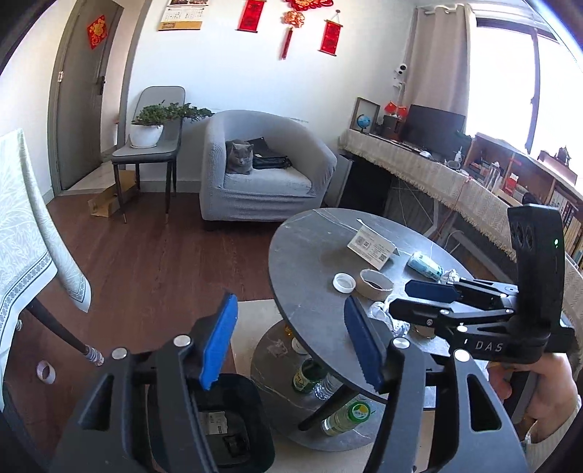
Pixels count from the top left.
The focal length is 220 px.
Which one is more distant from the lens: the long desk at pixel 418,163 or the table at pixel 309,261?
long desk
How far does the camera sit from point 372,231 in cm? No need to be exact. Just the number.
37
Which is further into the scene, the black trash bin at pixel 233,422 or point 194,73?
point 194,73
Is point 380,106 at less than 390 centimeters from the camera? Yes or no?
yes
the depth at point 106,320 in cm? No need to be exact. Just the number.
60
Give the depth of point 275,71 relative to the camera. (Unit: cm) No need to be exact. Just the number.
125
